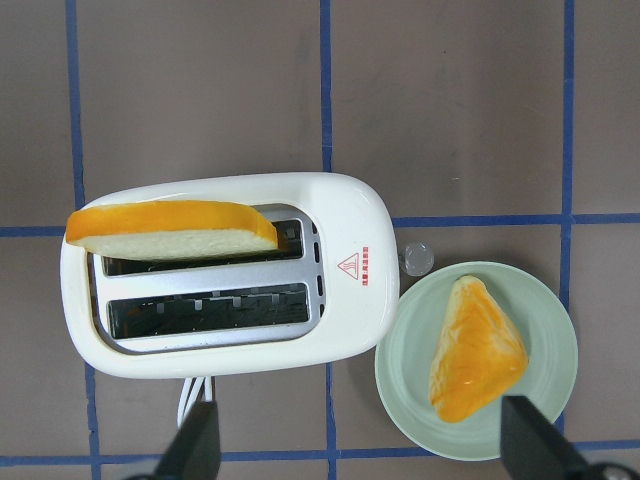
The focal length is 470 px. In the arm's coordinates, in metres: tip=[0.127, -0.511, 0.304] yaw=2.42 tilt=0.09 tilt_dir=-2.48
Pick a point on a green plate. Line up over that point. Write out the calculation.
Green plate: pixel (410, 389)
Spot straight below the gripper: (337, 324)
Gap right in the picture: about 0.079 m
Gap up in the picture: about -0.101 m
Picture right, in the arm's axes = (cos(yaw), sin(yaw)) = (cos(2.42), sin(2.42)) = (-0.751, 0.661)
Picture up, in the arm's axes = (-sin(yaw), cos(yaw)) = (-0.661, -0.751)
Move = gap right * picture right + gap up * picture up = 0.079 * (-0.751, 0.661) + (-0.101) * (-0.661, -0.751) = (0.007, 0.128) m
New position = tip + move = (0.127, -0.511) + (0.007, 0.128) = (0.134, -0.383) m
Distance to move = sqrt(0.007^2 + 0.128^2) = 0.128 m
Already lined up (within 0.02 m)? 0.128 >= 0.02, so no
